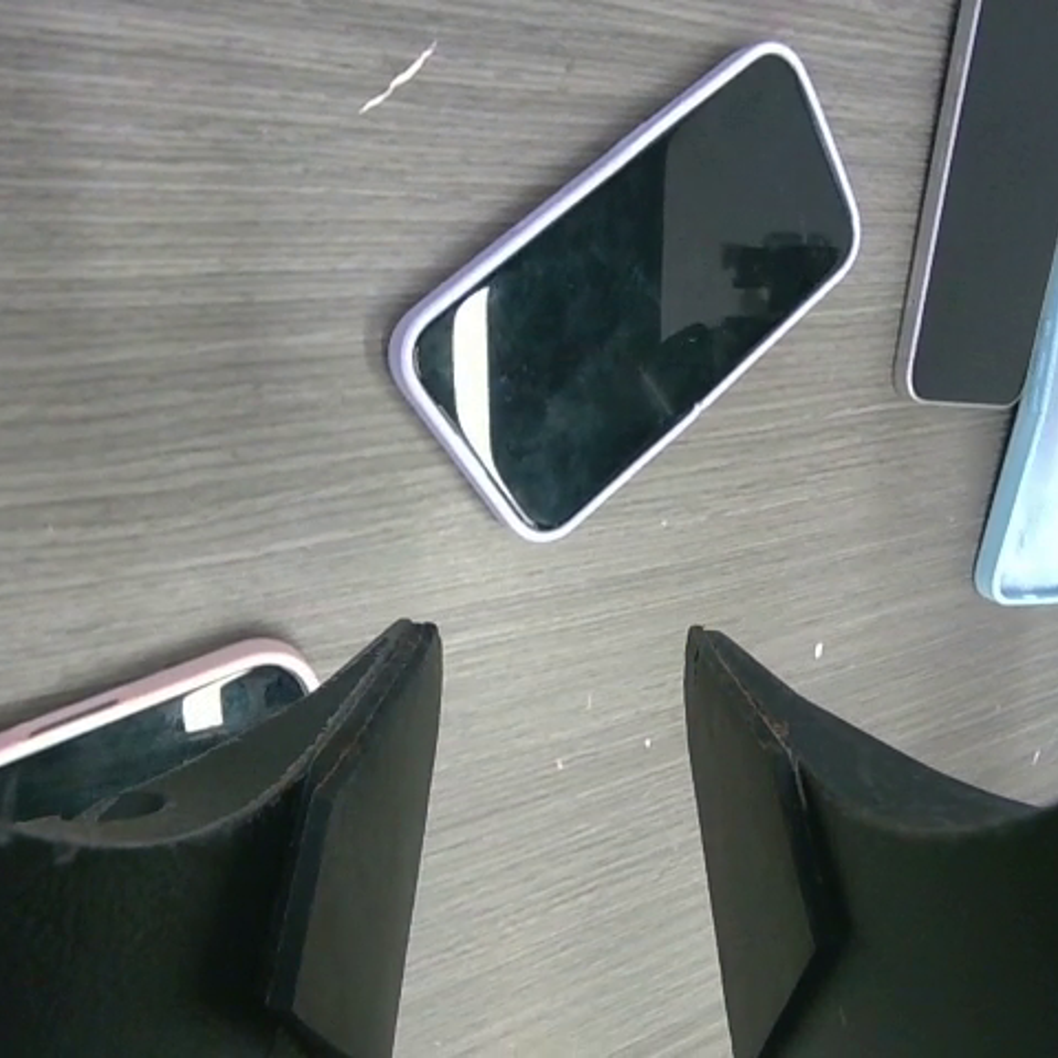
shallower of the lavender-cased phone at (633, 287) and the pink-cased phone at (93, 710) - The pink-cased phone.
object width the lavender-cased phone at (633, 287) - 7.7 cm.
